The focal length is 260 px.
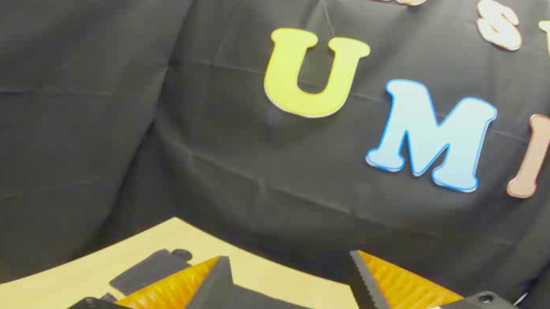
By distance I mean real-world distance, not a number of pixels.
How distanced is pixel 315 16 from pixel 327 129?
0.391 metres

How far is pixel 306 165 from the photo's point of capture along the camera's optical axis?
28.06 inches

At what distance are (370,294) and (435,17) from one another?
2.531 ft

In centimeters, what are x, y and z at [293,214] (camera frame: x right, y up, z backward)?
(5.4, -20.7, -74.3)

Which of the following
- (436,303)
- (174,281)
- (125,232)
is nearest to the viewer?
(436,303)

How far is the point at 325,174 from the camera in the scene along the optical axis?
69.3cm

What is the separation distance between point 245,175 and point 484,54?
33.07 inches

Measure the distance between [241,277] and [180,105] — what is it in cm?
69.0

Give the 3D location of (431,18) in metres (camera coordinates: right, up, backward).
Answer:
(0.438, 0.428, -0.515)

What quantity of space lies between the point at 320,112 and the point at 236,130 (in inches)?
10.88

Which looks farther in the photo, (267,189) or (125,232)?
(125,232)

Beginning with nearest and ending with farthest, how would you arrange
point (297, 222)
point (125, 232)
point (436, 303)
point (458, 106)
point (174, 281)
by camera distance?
point (436, 303)
point (174, 281)
point (458, 106)
point (297, 222)
point (125, 232)

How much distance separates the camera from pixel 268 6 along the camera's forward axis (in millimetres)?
701

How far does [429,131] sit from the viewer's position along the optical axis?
1.875ft

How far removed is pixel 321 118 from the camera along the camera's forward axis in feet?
2.236

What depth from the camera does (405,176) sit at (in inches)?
23.91

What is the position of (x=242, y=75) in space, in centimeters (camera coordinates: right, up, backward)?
(-10.4, 28.0, -76.2)

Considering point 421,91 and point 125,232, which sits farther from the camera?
point 125,232

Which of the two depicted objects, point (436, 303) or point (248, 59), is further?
point (248, 59)

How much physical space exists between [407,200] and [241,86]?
62.3 cm

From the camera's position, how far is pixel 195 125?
85.9 centimetres

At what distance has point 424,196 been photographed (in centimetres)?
59.2

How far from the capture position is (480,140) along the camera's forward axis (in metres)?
0.519
